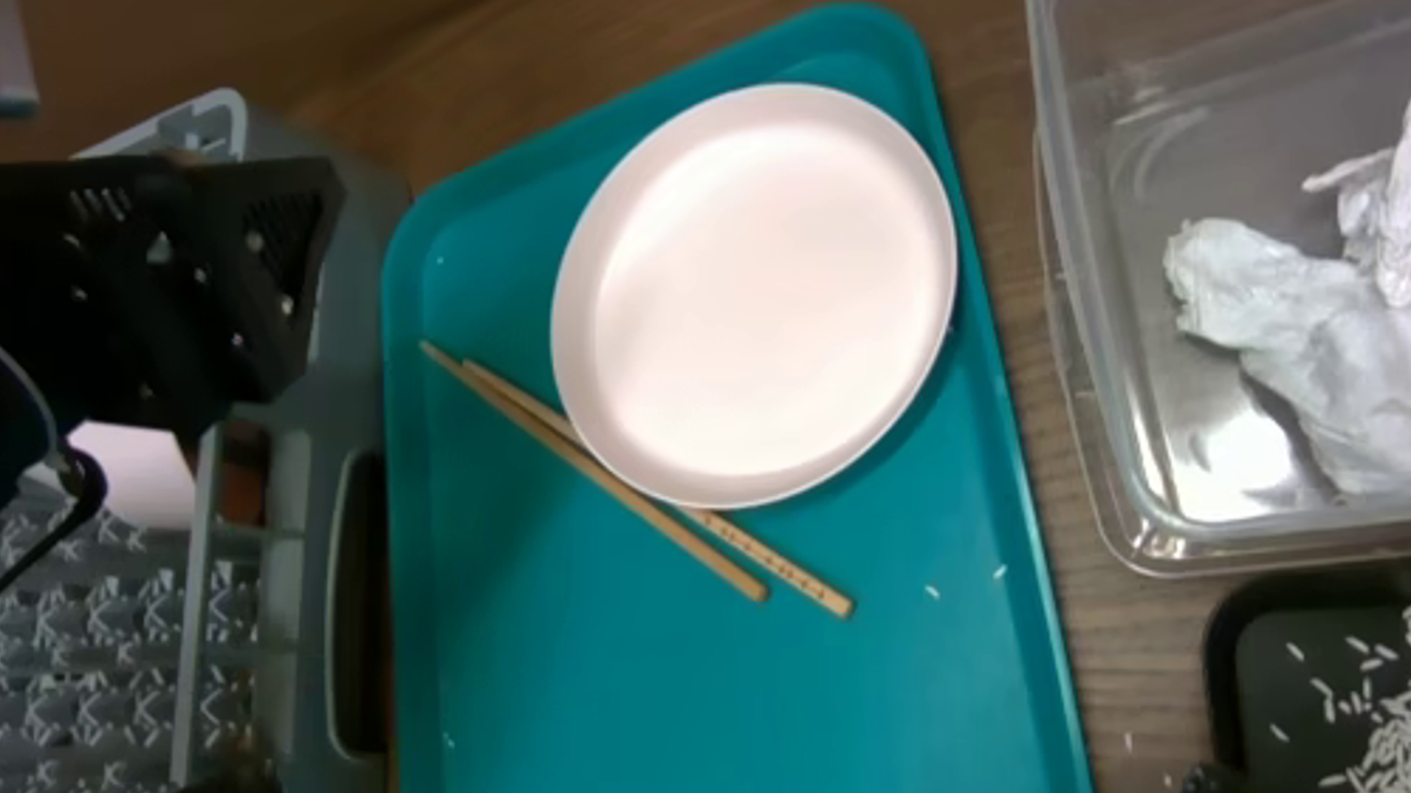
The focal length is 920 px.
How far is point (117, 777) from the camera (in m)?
0.445
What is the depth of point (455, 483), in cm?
46.4
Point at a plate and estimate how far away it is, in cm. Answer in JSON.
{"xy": [763, 252], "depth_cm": 40.4}
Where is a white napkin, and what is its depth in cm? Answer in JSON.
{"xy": [1401, 337], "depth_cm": 26.2}
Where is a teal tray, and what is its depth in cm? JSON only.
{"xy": [743, 791], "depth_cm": 36.6}
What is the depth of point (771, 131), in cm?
40.5
